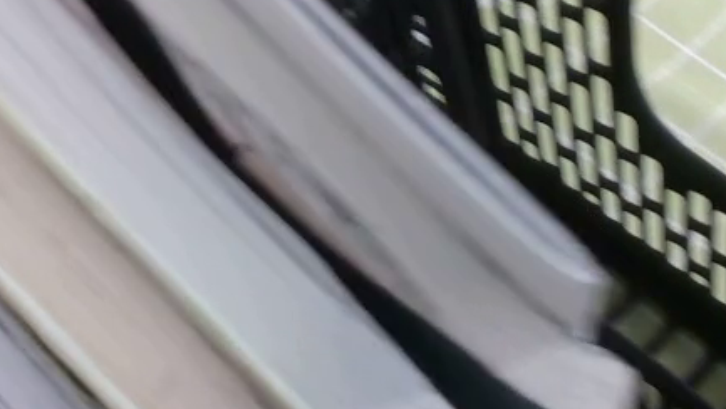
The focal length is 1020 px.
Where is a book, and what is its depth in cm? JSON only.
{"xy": [156, 275], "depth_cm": 19.2}
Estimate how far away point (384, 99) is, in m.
0.188
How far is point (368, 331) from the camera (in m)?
0.193
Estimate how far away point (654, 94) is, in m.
0.579
